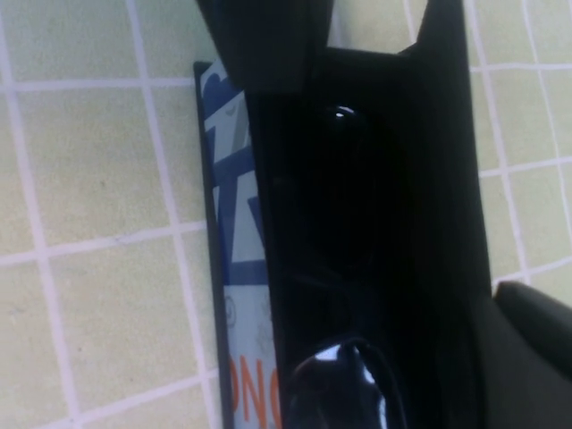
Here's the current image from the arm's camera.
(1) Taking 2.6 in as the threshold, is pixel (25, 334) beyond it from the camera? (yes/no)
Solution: Yes.
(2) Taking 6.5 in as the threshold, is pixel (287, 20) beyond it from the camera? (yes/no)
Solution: No.
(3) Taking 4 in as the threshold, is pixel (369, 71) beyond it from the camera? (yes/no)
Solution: Yes.
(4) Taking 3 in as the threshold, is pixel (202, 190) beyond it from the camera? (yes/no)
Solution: Yes.
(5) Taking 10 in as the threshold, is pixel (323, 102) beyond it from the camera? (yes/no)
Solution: No.
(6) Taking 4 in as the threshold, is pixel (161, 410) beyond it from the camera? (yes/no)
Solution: Yes.
